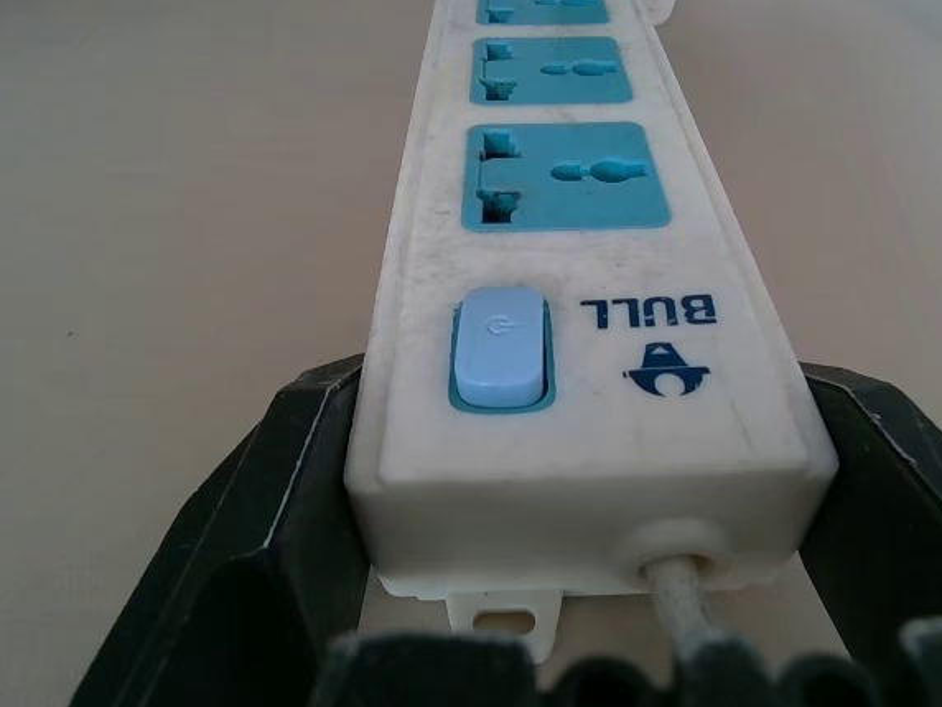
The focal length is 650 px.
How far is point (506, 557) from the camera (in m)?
0.08
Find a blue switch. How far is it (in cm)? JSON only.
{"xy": [499, 346], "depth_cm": 7.5}
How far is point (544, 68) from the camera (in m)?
0.14
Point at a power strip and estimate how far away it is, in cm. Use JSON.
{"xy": [587, 407], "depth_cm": 7.3}
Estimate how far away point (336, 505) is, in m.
0.07
